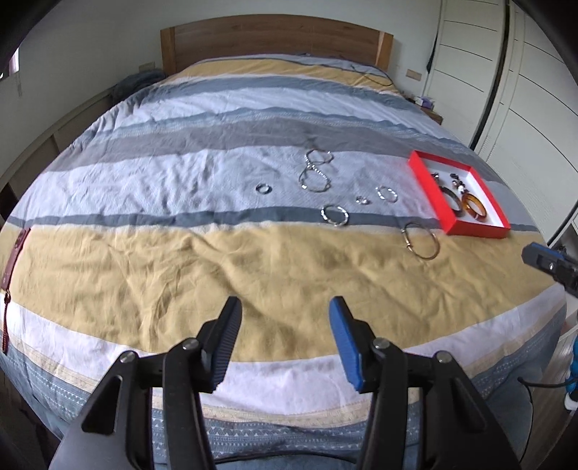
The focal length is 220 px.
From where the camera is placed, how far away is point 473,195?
364 millimetres

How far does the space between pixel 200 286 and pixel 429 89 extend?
2.395m

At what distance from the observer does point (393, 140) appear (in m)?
0.496

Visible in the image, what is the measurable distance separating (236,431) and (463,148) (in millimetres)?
999

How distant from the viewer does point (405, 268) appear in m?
0.259

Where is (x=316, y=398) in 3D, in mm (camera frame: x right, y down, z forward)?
(27, 134, 158)

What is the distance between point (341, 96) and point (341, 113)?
277 mm

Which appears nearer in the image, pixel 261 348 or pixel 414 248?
pixel 261 348

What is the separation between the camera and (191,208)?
0.974ft

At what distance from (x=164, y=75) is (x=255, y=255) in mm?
1925

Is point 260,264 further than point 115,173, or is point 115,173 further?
point 115,173

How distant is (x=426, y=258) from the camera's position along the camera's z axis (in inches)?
10.76

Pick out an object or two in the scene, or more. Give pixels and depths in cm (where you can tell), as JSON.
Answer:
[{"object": "wooden headboard", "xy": [274, 39]}, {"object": "red strap", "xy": [12, 260]}, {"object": "striped bed cover", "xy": [180, 260], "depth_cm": 24.0}]

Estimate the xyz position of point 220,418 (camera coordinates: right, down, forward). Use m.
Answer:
(-0.057, 0.151, 0.141)

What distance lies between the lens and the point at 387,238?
0.947 ft

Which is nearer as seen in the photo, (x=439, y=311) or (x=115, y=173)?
(x=439, y=311)

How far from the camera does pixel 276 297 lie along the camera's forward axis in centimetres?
22.2

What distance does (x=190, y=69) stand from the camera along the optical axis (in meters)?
1.002
